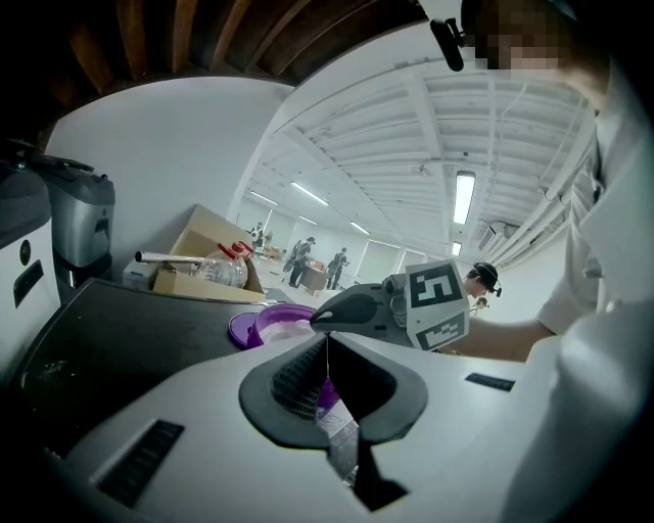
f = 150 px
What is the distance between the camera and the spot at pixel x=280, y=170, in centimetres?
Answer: About 337.5 centimetres
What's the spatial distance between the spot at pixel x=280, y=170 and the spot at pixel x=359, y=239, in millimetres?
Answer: About 2752 millimetres
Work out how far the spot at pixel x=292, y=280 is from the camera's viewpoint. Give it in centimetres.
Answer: About 452.8 centimetres
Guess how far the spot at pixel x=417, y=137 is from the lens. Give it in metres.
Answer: About 1.289 metres
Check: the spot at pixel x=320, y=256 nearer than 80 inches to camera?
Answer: No
